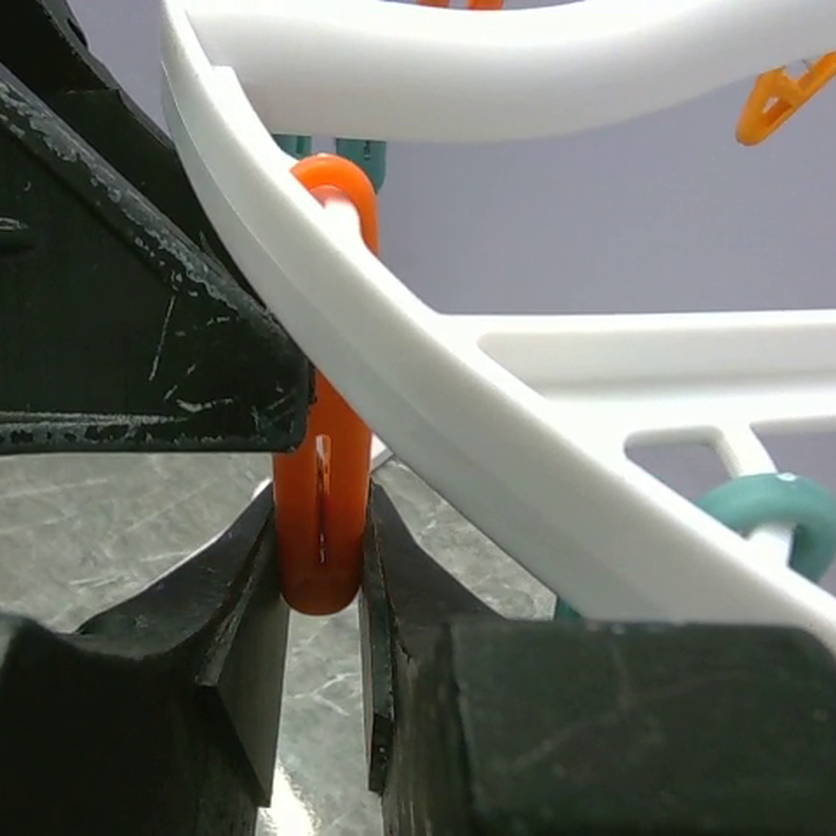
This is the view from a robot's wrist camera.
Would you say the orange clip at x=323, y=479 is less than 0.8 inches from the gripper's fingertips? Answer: No
